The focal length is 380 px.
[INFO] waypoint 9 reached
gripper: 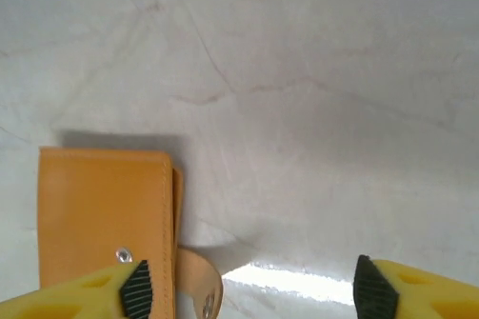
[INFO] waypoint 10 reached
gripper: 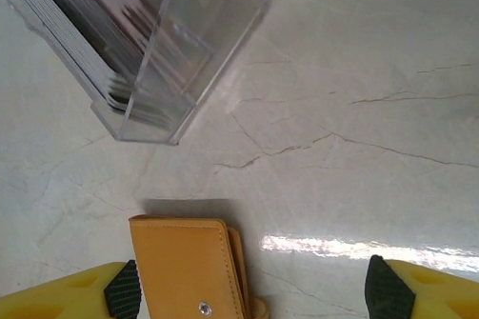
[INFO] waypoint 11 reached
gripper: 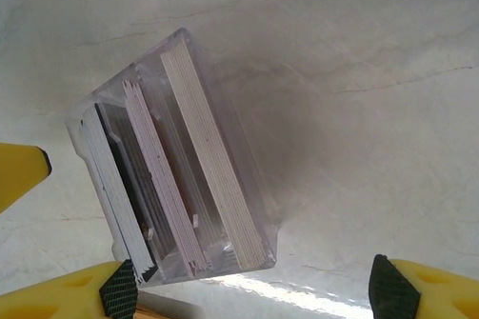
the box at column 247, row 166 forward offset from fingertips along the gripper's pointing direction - 11.7 centimeters
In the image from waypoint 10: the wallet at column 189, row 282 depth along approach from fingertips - 8.4 centimeters
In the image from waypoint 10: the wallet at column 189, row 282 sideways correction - 3.4 centimeters left
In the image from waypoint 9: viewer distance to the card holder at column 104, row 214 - 18.3 centimeters
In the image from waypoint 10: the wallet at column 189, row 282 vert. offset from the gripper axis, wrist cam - 9.2 centimeters down
